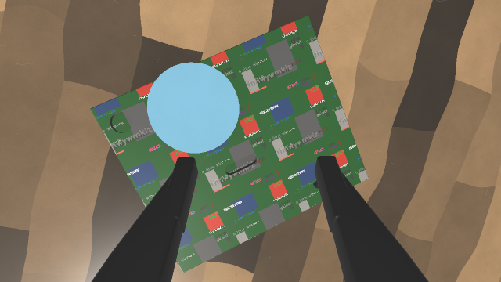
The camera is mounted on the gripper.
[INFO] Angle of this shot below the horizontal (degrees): 79°
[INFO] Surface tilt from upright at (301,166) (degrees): 90°
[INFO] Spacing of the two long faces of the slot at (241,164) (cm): 0.8 cm
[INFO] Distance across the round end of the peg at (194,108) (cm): 5.1 cm
